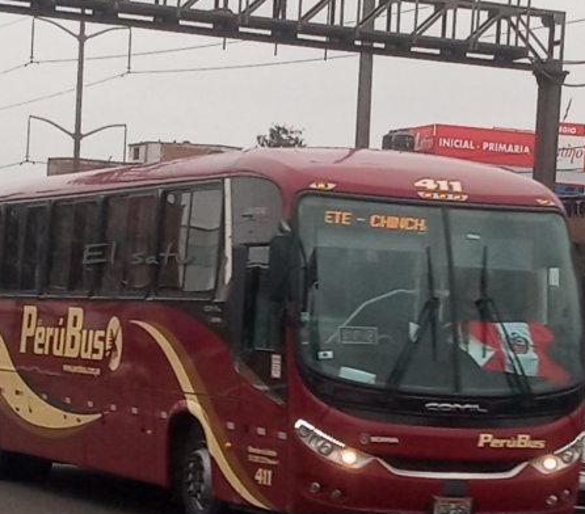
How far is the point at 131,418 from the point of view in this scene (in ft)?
52.6

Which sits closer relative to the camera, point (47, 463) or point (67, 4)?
point (47, 463)

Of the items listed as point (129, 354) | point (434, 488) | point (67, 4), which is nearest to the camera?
point (434, 488)

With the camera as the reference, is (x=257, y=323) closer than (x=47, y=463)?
Yes

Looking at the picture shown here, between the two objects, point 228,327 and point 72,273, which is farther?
point 72,273

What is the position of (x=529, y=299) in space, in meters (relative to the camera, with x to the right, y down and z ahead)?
(1.81, 0.33, 13.84)

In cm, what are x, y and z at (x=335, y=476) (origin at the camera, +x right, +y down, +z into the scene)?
(31, 159, 1305)

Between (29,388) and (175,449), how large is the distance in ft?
11.8

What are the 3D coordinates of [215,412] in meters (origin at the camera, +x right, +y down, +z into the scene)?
(-0.61, 1.24, 14.39)

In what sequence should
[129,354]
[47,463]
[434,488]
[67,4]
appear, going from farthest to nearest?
[67,4], [47,463], [129,354], [434,488]

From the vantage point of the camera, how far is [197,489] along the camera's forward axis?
48.4 feet

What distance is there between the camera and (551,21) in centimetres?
3018

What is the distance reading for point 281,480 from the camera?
1335 cm

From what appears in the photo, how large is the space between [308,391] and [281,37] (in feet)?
52.9

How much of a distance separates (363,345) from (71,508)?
14.9 feet

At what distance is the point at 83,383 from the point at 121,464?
49.0 inches

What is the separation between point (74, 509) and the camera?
16.5 m

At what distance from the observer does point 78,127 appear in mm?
47538

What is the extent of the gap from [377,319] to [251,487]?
5.44 feet

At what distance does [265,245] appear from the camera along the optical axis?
13.7 metres

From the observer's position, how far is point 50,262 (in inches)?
711

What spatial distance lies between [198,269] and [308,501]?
8.44 feet

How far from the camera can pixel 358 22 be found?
1143 inches
